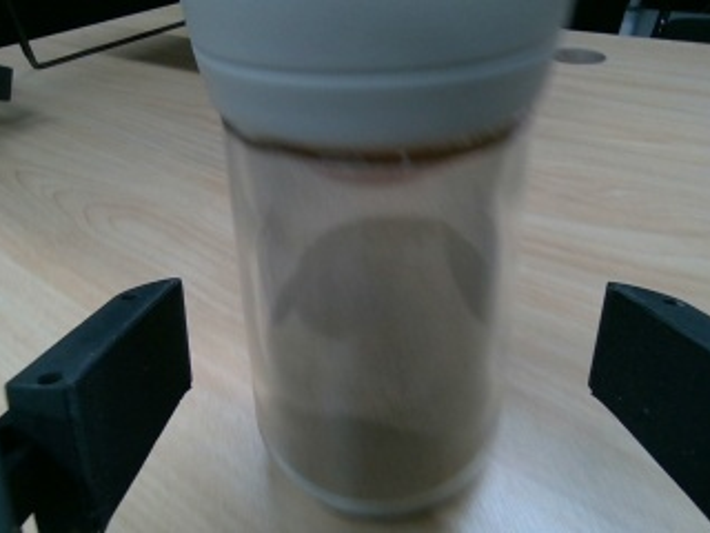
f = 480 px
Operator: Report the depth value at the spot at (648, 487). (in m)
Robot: 0.147m
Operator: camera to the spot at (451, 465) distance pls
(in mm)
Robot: 138mm
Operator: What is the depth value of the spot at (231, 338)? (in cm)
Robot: 20.3cm
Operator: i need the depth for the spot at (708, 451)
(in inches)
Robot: 2.8in
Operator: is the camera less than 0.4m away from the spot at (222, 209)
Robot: yep
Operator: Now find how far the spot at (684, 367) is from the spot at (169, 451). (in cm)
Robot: 15.0cm
